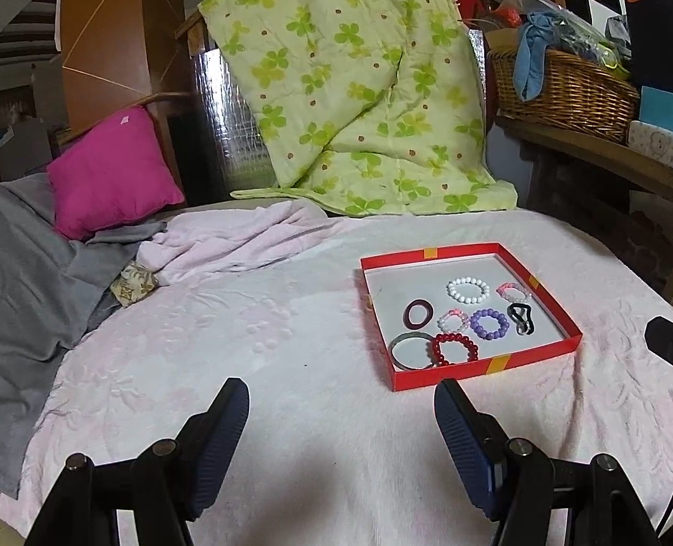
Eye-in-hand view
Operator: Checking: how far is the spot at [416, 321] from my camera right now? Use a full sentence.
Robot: In camera coordinates, the spot at [416, 321] has a depth of 42.9 centimeters.
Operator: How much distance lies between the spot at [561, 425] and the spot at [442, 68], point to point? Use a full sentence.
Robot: In the real scene, the spot at [561, 425] and the spot at [442, 68] are separated by 106.2 centimeters, point to point.
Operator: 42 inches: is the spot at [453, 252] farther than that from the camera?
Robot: No.
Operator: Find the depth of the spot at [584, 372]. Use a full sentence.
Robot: The distance from the camera to the spot at [584, 372] is 30.1 centimeters.
